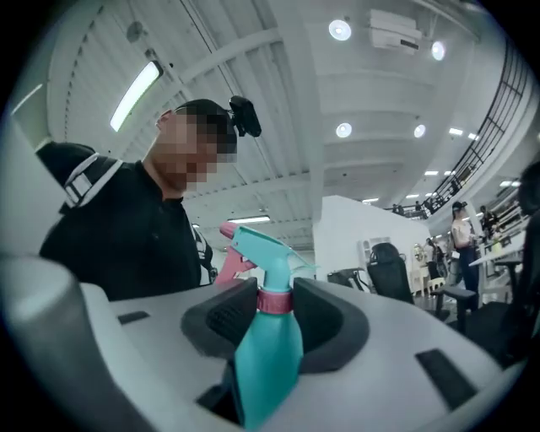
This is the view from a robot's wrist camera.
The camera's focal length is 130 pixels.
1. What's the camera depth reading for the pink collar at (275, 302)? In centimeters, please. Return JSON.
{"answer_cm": 8.4}
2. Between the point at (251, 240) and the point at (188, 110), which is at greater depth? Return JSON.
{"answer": "point at (188, 110)"}
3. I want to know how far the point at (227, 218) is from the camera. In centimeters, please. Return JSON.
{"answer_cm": 396.5}
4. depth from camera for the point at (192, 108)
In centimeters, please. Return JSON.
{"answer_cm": 19.2}
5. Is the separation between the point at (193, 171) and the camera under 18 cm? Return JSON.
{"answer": false}
